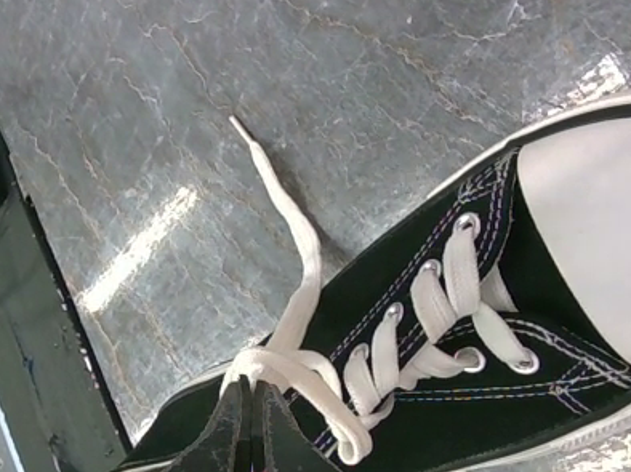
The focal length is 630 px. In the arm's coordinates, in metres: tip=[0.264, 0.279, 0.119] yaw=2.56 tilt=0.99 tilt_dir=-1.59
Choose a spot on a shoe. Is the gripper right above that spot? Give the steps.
Shoe: pixel (574, 282)
Where the gripper would land: (358, 370)
Offset right in the image: about 0.055 m
Offset up in the image: about 0.027 m
Image right, in the arm's axes = (cos(yaw), sin(yaw)) = (cos(2.56), sin(2.56)) = (-0.836, 0.549)
Image up, in the arm's axes = (-sin(yaw), cos(yaw)) = (-0.549, -0.836)
Move = offset right * image right + offset up * image up = 0.055 * (-0.836, 0.549) + 0.027 * (-0.549, -0.836) = (-0.061, 0.008) m
Goal = tip + move = (0.264, 0.279) + (-0.061, 0.008) = (0.203, 0.287) m
Length of the move = sqrt((-0.061)^2 + 0.008^2) = 0.062 m
Lined up (within 0.02 m)? 0.062 >= 0.02, so no
